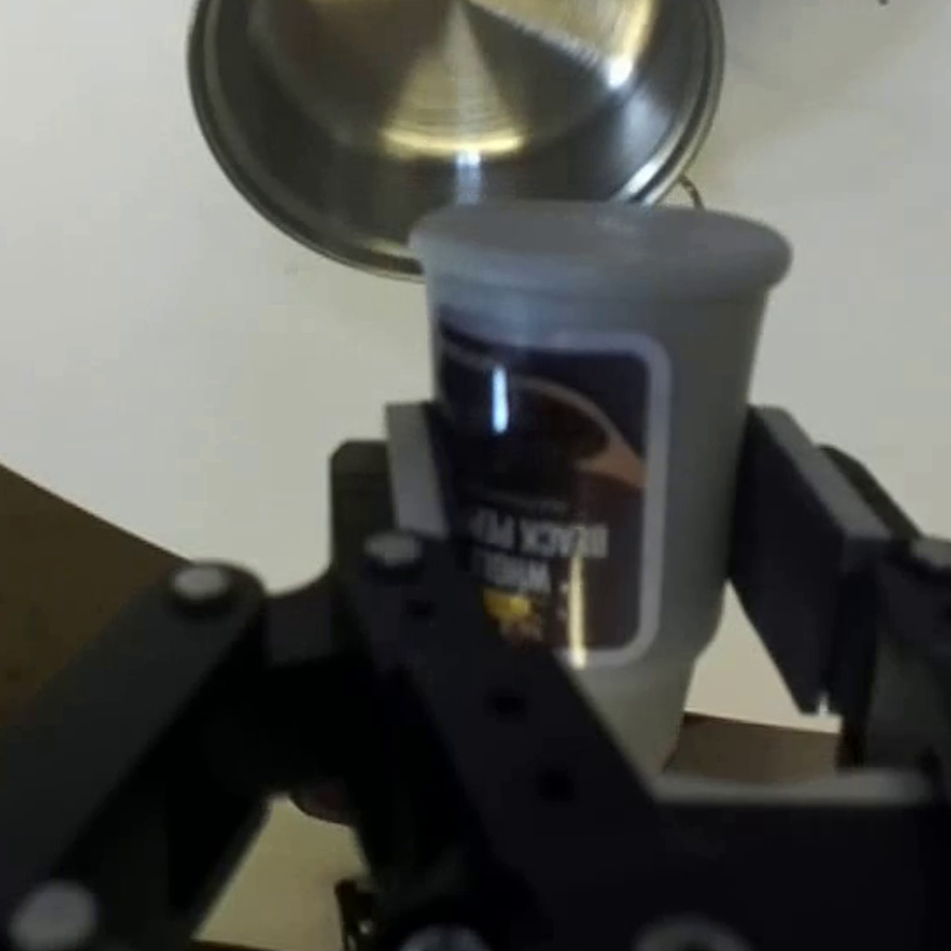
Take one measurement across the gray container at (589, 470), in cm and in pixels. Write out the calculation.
True size: about 4.3 cm
Opposite edges: (388, 433), (732, 502)
Size in pixels = sqrt((732 - 388)^2 + (502 - 433)^2) = 351 px
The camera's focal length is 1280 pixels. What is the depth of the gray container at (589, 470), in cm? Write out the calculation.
Depth = focal length * true size / size in pixels = 1280 * 4.3 / 351 = 15.7 cm
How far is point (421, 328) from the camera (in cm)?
33.8
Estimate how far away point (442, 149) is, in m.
0.276
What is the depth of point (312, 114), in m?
0.270
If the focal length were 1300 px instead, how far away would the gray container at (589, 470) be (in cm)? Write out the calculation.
Depth = focal length * true size / size in pixels = 1300 * 4.3 / 351 = 15.9 cm
